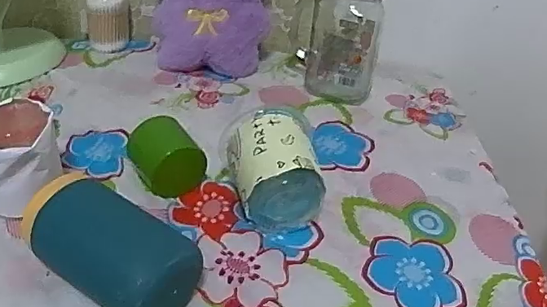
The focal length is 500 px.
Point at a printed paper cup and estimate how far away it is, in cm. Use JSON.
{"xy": [279, 172], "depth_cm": 33.2}
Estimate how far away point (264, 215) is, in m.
0.363
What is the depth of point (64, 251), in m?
0.298
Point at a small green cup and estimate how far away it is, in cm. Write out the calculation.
Position in the image: (169, 155)
Opposite edges: (142, 121), (189, 191)
Apparent size = √((189 − 142)² + (191 − 121)²) = 84 px
Actual size ≈ 6.7 cm
Distance from the camera = focal length × actual size / apparent size = 500 × 6.7 / 84 = 39.9 cm
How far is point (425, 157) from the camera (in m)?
0.462
